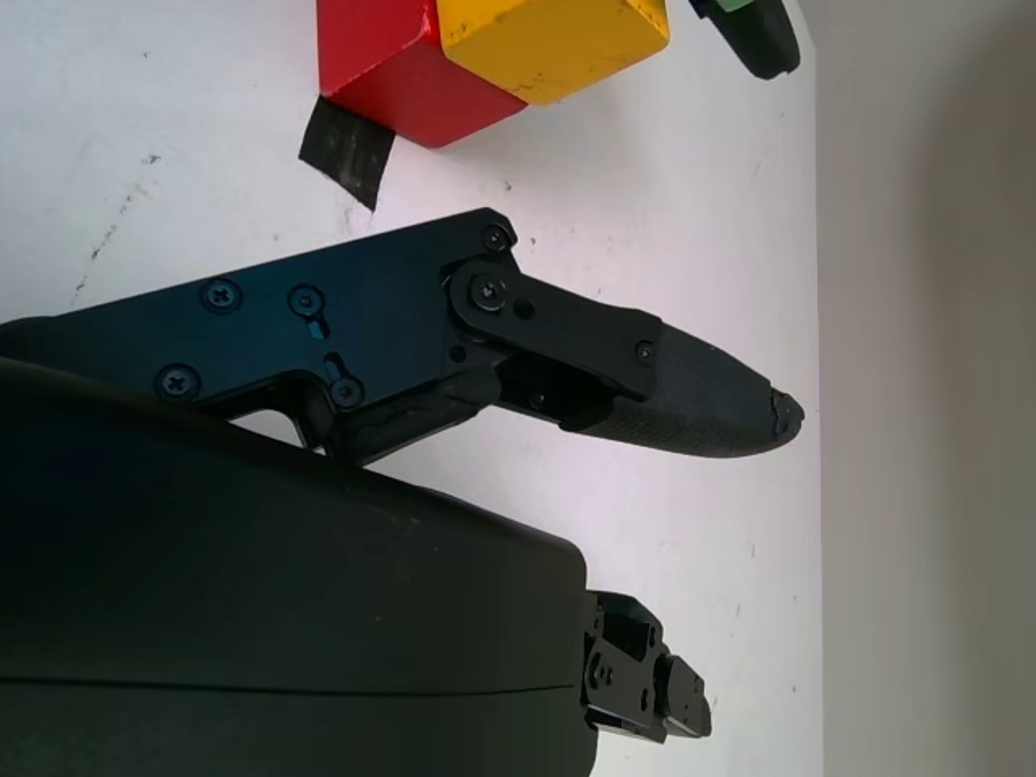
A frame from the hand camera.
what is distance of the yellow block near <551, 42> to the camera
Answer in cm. Estimated at 17.0 cm.
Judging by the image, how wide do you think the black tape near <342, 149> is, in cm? I'd estimate 2.9 cm.
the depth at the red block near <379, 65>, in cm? Looks like 17.9 cm.
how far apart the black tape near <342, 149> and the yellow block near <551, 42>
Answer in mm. Straight line: 74 mm.
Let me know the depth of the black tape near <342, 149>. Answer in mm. 200 mm.
